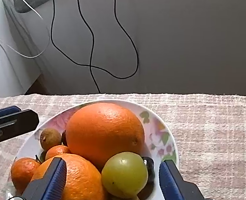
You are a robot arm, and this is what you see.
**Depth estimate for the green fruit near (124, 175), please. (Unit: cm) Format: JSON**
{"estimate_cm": 12.8}

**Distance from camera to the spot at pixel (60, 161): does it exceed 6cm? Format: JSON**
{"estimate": true}

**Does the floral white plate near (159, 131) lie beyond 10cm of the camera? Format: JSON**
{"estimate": true}

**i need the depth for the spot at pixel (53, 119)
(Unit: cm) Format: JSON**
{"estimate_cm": 24.0}

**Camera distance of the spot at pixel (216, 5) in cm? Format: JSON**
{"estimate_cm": 40.1}

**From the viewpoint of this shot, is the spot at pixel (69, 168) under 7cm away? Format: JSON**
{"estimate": false}

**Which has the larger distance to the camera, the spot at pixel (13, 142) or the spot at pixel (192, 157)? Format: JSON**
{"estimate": "spot at pixel (13, 142)"}

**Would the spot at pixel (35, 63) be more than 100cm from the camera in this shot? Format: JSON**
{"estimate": false}

